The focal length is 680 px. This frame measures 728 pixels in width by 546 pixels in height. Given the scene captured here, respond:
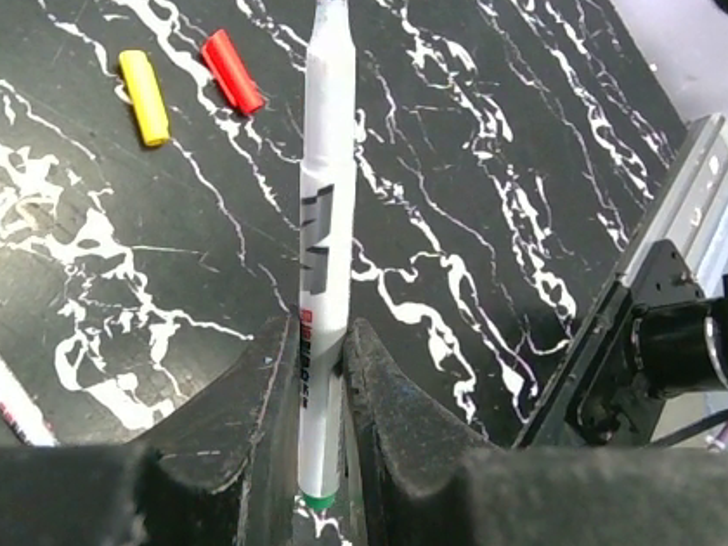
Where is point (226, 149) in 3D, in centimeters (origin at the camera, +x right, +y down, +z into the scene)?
(-6.7, -6.0, 32.6)

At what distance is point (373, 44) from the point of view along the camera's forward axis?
402 millimetres

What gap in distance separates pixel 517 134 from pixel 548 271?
0.096m

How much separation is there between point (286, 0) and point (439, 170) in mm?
133

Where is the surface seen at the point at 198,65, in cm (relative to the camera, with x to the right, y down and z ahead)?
(-8.1, -10.2, 32.6)

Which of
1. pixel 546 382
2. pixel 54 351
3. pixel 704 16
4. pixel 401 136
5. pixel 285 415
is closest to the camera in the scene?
pixel 285 415

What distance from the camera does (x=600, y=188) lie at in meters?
0.518

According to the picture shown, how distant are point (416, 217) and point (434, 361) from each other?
0.082 m

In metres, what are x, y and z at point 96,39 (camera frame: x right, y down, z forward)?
(-0.120, -0.105, 0.295)

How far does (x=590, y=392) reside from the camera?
1.463 feet

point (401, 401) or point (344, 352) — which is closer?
point (401, 401)

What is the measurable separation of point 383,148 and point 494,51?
141mm

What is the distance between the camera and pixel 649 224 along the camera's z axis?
54.9cm

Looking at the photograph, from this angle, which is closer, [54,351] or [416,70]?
[54,351]

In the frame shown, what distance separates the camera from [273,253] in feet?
1.085

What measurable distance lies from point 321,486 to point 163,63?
228mm

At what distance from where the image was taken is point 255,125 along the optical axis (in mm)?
339

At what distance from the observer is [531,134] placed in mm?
479

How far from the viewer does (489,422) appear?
0.399 meters

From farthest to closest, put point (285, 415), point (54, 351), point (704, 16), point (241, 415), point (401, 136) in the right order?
point (704, 16) > point (401, 136) > point (54, 351) > point (285, 415) > point (241, 415)

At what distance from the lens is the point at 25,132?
0.269 meters

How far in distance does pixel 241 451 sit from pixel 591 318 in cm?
43.3

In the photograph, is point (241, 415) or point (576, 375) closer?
point (241, 415)
